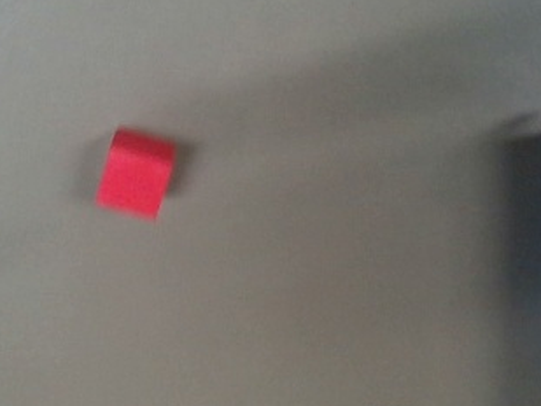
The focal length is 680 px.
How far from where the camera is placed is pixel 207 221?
1.284 feet

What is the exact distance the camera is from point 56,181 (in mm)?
372

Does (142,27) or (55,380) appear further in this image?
(55,380)

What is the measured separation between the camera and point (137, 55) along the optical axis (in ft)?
1.151

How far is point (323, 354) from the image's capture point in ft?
1.424

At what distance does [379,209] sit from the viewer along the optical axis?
15.74 inches

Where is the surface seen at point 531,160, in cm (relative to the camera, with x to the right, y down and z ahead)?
(14.7, -2.4, 39.7)

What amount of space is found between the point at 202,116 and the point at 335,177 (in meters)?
0.083

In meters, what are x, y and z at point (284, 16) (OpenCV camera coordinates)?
(0.007, -0.097, 0.352)

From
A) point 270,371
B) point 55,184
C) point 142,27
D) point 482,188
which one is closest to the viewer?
point 142,27

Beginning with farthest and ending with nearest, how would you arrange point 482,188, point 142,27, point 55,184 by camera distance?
point 482,188 > point 55,184 > point 142,27

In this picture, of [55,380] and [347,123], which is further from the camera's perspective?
[55,380]

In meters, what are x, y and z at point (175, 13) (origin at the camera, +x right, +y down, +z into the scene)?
(-0.049, -0.098, 0.345)

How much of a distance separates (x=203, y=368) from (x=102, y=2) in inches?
9.06

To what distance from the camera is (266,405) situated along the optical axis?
0.445 m

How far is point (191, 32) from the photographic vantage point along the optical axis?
1.148ft

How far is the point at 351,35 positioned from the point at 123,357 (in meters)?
0.236

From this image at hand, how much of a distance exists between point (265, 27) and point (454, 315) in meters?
0.214

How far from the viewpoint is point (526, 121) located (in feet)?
1.272

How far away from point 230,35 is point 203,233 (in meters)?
0.114

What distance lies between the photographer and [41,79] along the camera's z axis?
1.147 ft

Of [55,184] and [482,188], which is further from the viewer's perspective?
[482,188]

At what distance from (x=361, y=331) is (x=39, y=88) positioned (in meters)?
0.241
